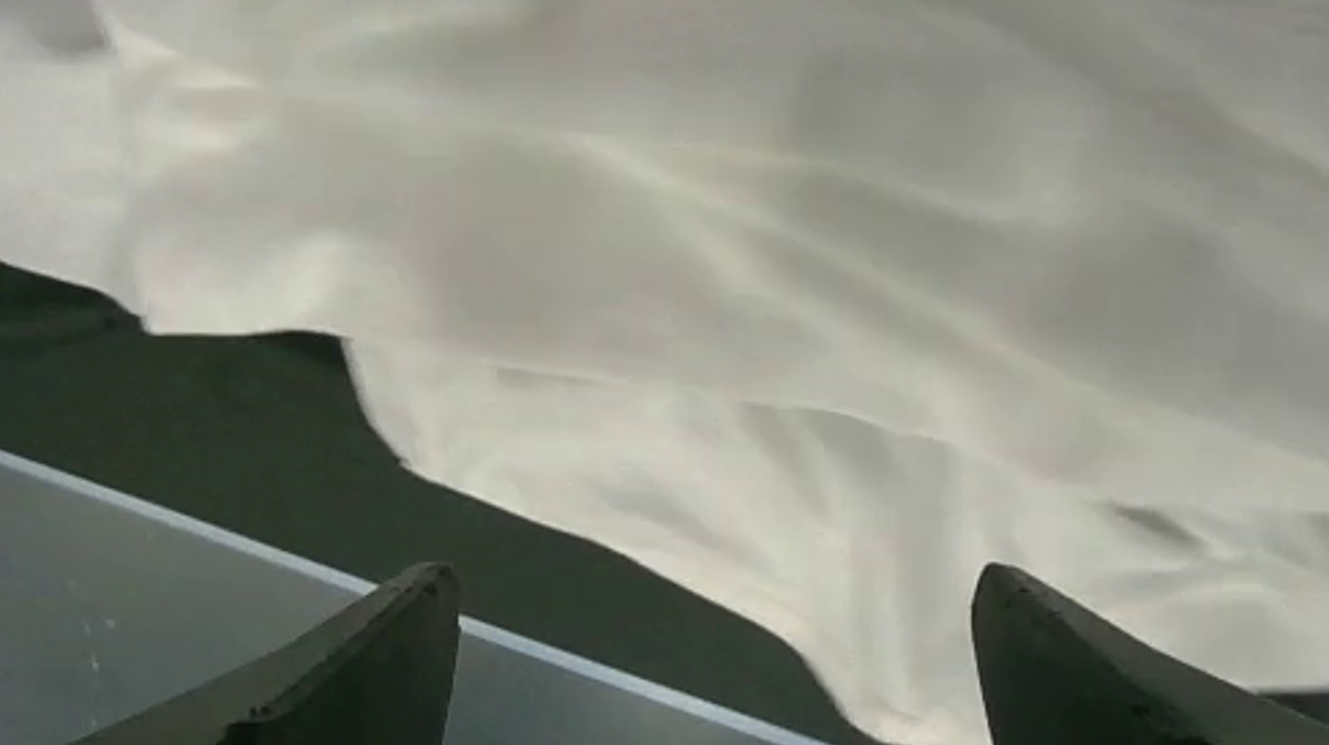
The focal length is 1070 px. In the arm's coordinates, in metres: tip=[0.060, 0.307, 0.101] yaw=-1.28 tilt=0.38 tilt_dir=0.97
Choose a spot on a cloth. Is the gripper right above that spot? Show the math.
Cloth: at (880, 145)
Where the gripper would land: (805, 359)
Gap right in the image ≈ 0.011 m
Gap up in the image ≈ 0.040 m
Image right, in the arm's axes = (cos(yaw), sin(yaw)) = (cos(-1.28), sin(-1.28)) = (0.287, -0.958)
Image up, in the arm's axes = (-sin(yaw), cos(yaw)) = (0.958, 0.287)
Move = gap right · image right + gap up · image up = 0.011 · (0.287, -0.958) + 0.040 · (0.958, 0.287) = (0.041, 0.001) m
New position = tip + move = (0.060, 0.307) + (0.041, 0.001) = (0.101, 0.308) m
Length of the move = √(0.041² + 0.001²) = 0.041 m
Lined up (within 0.02 m)? 0.041 ≥ 0.02, so no
